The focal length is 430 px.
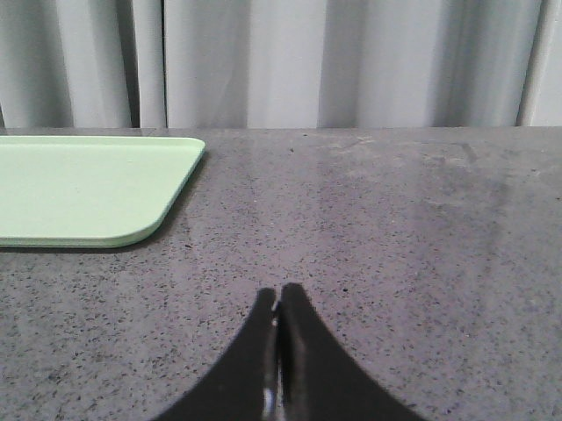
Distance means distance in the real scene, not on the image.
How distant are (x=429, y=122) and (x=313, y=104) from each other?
0.585 feet

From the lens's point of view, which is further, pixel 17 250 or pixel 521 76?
pixel 521 76

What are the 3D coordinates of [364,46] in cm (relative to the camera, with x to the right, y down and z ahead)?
(12.1, -21.7, 61.0)

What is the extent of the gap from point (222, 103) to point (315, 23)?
17.5 cm

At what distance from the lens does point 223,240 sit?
335mm

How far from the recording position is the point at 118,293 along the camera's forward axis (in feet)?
0.900

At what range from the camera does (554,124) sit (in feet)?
2.095

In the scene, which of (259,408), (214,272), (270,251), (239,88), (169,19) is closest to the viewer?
(259,408)

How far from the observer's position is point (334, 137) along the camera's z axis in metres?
0.604

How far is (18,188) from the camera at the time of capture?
42.6cm

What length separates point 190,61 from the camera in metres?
0.619

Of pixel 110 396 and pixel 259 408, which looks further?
pixel 110 396

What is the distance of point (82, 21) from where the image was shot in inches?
23.56

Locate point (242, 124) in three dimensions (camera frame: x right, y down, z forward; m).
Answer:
(-0.055, -0.116, 0.665)

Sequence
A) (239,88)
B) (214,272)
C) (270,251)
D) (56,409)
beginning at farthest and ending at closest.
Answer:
(239,88) → (270,251) → (214,272) → (56,409)

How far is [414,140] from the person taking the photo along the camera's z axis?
1.926ft

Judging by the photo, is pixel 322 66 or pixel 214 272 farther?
pixel 322 66

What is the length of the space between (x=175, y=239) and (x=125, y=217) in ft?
0.201

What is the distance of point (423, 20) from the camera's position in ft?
1.943

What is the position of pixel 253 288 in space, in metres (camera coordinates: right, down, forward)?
(-0.016, 0.057, 0.278)

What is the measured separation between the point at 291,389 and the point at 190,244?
0.836 ft

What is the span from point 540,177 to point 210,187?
0.343 meters

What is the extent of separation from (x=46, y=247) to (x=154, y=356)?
0.497ft
